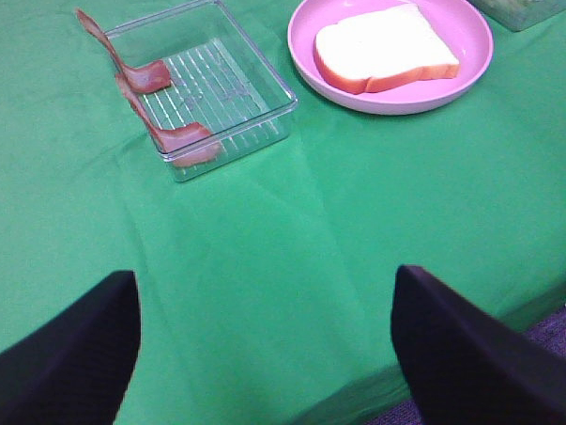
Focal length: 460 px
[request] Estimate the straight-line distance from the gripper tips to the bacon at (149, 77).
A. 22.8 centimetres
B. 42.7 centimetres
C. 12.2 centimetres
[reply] B. 42.7 centimetres
